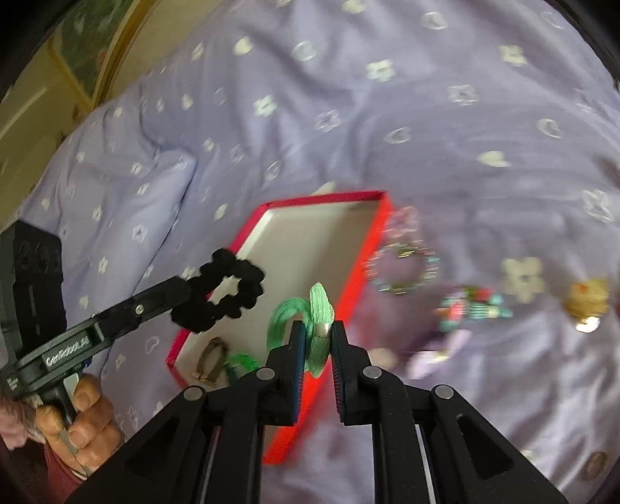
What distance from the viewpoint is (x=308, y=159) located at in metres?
0.39

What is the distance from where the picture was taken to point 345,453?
0.13m

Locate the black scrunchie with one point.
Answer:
(220, 296)

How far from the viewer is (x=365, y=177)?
1.007 feet

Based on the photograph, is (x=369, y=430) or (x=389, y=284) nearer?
(x=369, y=430)

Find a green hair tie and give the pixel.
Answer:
[316,306]

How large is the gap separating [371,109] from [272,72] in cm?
20.9

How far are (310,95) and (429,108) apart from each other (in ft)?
0.70

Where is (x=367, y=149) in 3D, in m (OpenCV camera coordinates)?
(0.079, -0.175, 0.322)

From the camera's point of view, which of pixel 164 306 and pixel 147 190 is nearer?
pixel 164 306

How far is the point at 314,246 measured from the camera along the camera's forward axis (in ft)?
0.94

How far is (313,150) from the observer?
38.5cm

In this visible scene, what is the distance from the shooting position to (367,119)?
338 mm

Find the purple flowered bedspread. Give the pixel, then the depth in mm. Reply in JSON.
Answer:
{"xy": [387, 116], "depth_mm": 320}

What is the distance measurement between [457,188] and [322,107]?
0.29m

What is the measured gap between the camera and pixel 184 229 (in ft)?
1.75

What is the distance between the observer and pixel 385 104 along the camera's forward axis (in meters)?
0.32

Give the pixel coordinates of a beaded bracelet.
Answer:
[403, 269]

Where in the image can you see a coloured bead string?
[472, 306]

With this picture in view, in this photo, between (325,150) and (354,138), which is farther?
(325,150)

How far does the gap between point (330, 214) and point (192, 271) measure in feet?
0.91

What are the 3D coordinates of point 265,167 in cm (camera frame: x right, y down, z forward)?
(-10.1, -19.7, 44.4)

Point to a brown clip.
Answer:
[211,358]
